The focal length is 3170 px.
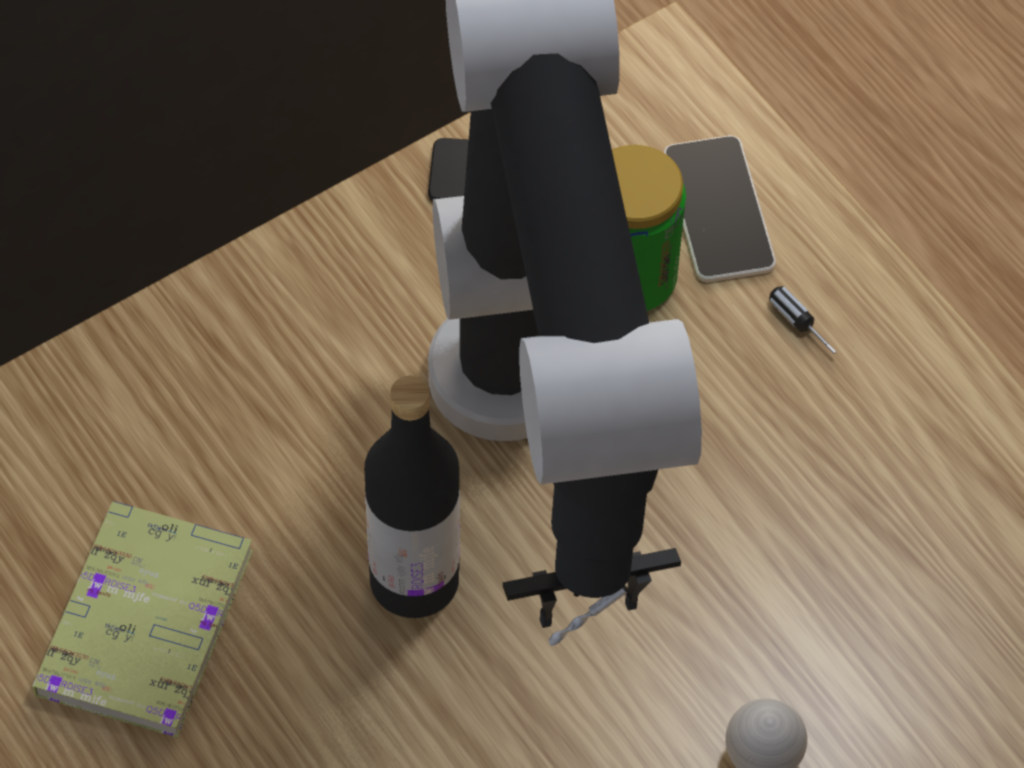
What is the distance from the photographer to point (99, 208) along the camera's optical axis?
313.7 centimetres

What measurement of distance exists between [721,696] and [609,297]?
1.918ft

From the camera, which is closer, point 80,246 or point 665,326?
point 665,326

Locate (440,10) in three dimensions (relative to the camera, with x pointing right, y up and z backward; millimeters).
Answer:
(-73, 381, -3238)

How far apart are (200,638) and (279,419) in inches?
9.15

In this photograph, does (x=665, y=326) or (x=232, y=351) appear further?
(x=232, y=351)

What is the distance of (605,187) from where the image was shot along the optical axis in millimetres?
2187

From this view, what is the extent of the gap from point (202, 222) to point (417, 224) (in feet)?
1.479

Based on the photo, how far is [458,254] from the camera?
2573 mm

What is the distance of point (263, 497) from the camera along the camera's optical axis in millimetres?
2729

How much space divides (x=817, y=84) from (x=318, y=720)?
1445 mm

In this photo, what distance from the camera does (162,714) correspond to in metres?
2.598

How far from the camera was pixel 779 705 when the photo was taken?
8.414 feet

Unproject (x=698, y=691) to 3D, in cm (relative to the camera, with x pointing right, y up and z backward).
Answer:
(15.5, -25.6, -263.7)

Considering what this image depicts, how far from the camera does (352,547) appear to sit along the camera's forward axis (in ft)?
8.872

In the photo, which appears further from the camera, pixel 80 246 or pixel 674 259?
pixel 80 246

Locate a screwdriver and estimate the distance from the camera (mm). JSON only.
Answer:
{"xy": [794, 312], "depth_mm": 2815}

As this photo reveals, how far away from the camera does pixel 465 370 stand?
108.21 inches
